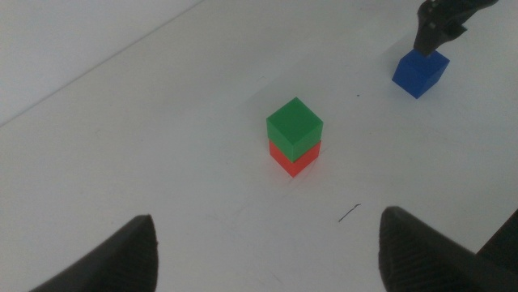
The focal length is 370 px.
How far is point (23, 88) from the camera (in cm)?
57.7
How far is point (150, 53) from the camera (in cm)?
66.0
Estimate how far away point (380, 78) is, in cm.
58.1
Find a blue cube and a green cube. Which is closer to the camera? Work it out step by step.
Blue cube: at (419, 70), depth ≈ 51.5 cm
Green cube: at (294, 125), depth ≈ 42.8 cm
Depths: 42.8 < 51.5
Closer to the camera: green cube
